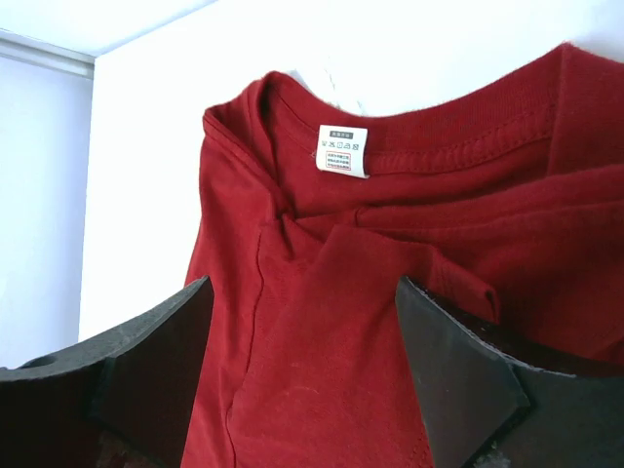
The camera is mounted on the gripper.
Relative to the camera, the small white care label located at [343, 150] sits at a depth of 17.1 cm.
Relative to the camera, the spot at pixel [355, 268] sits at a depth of 16.0 cm.
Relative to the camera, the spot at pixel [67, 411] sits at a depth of 6.0 cm.
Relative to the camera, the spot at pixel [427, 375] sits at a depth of 11.4 cm.
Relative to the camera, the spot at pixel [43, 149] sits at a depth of 56.2 cm.
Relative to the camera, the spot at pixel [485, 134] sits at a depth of 12.8 cm.
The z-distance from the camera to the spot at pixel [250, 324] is 20.7 cm.
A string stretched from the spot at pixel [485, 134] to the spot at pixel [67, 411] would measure 13.4 cm.
